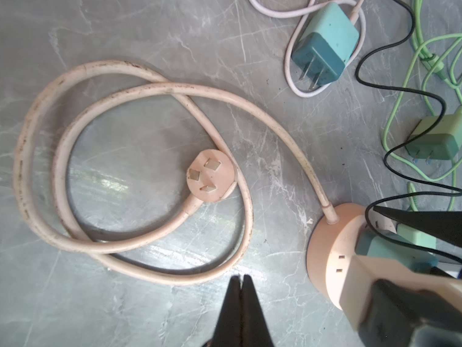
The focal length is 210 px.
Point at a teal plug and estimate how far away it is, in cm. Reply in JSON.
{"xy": [329, 39], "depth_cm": 16.5}
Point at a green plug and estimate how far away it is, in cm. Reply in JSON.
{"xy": [439, 144], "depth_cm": 22.1}
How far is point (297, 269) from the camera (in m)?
0.22
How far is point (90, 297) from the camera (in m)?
0.15
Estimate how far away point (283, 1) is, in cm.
17.6
